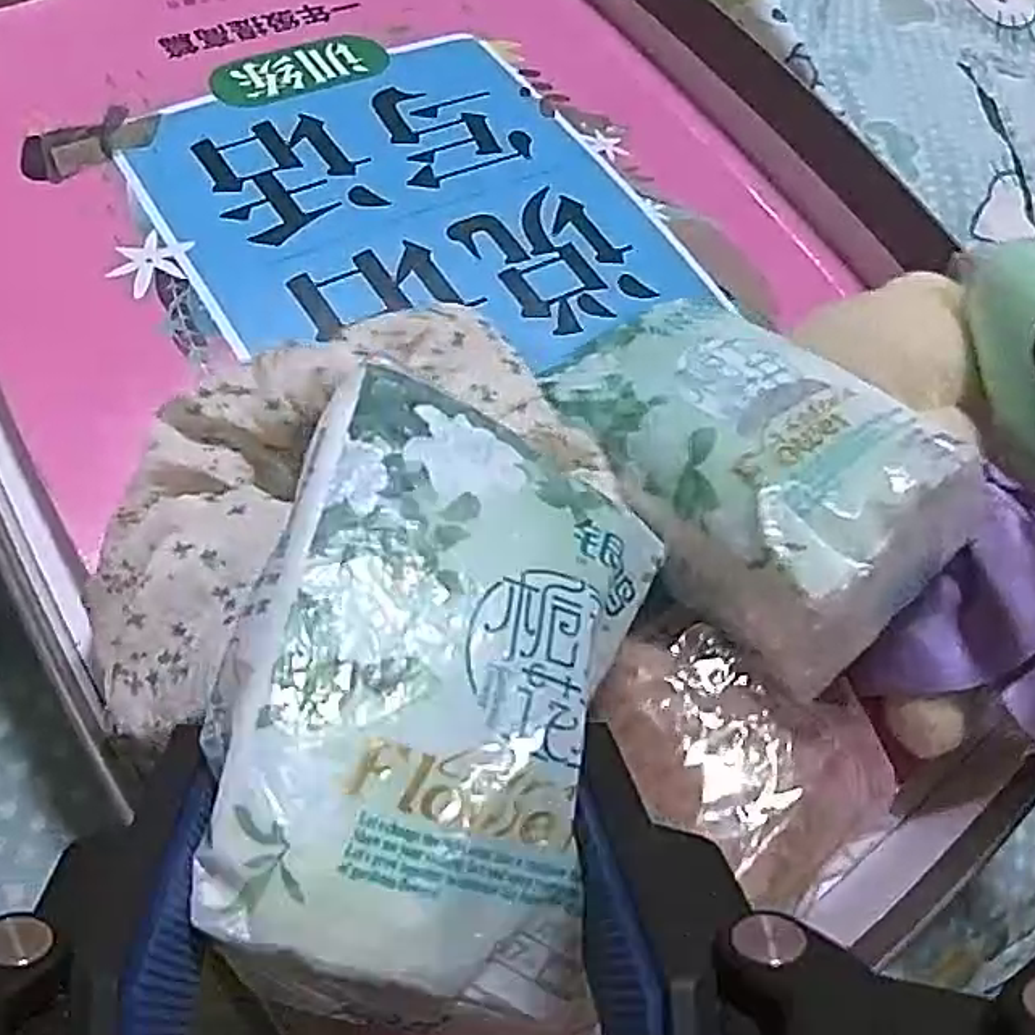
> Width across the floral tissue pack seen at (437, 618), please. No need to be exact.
4 centimeters
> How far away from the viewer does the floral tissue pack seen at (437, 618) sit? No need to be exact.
11 centimeters
